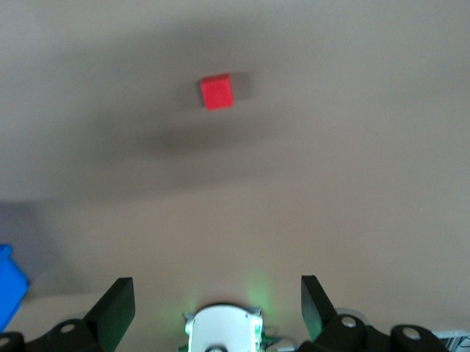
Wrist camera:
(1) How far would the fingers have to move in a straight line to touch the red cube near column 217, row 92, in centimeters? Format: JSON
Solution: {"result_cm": 25.7}
